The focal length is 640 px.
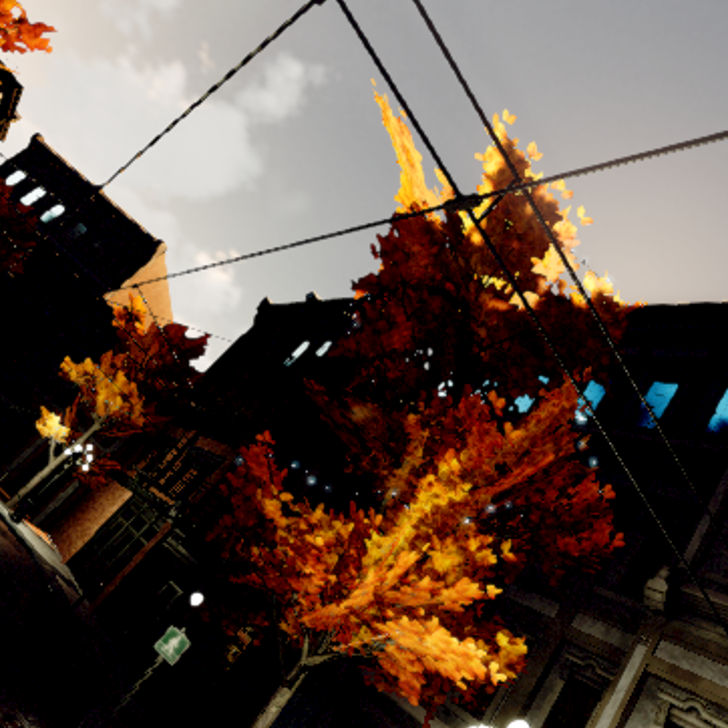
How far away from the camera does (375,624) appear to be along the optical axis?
7926 mm

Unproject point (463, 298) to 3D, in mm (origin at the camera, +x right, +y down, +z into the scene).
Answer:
(1491, -1025, 9851)

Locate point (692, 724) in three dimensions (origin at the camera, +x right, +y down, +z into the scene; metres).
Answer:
(4.41, 4.84, 9.28)

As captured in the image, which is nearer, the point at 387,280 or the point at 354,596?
the point at 354,596

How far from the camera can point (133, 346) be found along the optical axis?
27.3 meters

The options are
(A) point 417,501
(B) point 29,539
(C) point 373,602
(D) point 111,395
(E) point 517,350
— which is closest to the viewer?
(A) point 417,501

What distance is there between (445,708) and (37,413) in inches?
1017

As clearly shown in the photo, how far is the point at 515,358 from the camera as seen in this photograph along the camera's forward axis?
9.72 metres

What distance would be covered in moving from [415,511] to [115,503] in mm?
21961

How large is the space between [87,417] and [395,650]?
26786 millimetres

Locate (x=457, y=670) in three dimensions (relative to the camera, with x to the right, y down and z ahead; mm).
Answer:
(1048, 3493, 7704)

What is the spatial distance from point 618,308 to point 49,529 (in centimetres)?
2759

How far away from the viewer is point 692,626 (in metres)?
10.0

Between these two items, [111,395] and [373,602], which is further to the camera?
[111,395]

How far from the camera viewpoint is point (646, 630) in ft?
34.2

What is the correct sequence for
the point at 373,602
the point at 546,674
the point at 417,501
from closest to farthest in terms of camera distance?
the point at 417,501
the point at 373,602
the point at 546,674

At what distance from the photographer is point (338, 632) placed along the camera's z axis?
824 cm

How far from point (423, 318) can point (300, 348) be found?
18986 millimetres

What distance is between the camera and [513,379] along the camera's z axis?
975cm

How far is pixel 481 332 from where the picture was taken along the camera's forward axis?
386 inches

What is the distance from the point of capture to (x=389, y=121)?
9991 millimetres

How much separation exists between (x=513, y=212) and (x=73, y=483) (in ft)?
87.0
